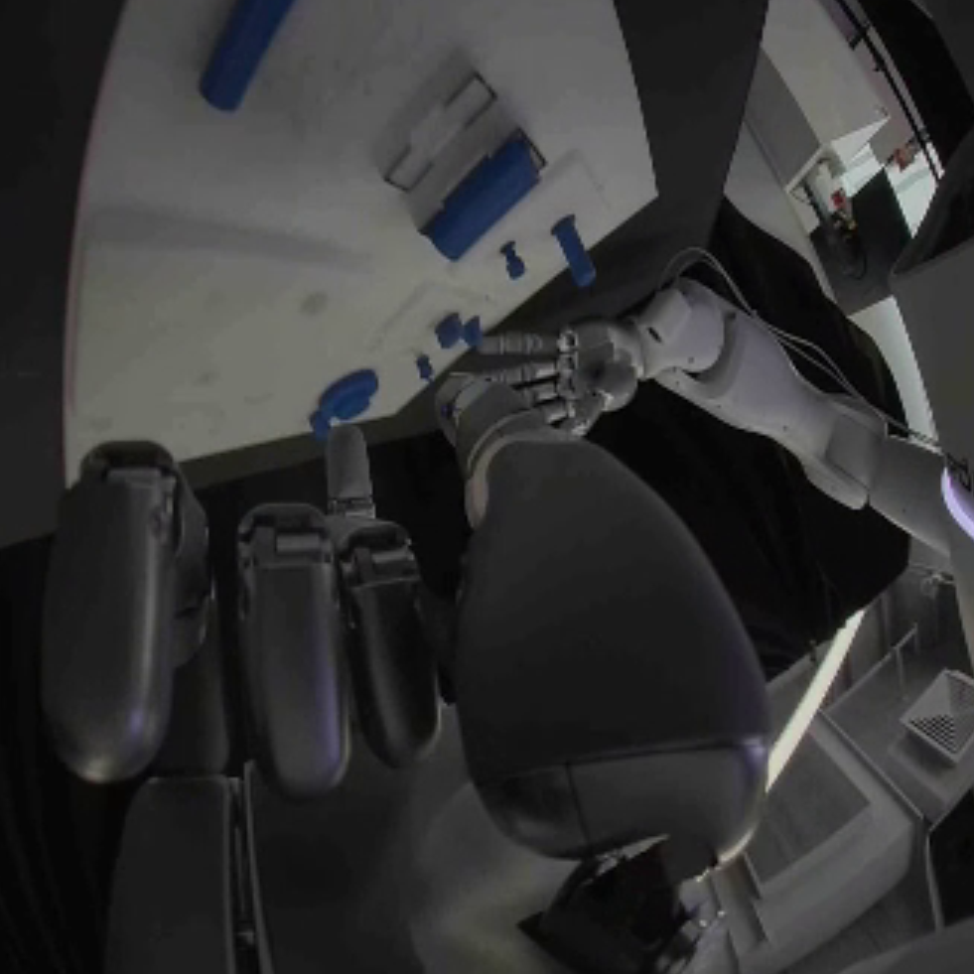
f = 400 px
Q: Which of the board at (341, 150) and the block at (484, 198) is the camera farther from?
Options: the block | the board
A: the block
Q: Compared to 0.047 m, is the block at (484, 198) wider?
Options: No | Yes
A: No
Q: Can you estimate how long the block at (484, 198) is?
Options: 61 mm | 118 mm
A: 61 mm
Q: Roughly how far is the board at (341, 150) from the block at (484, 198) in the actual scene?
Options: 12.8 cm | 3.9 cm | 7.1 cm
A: 7.1 cm
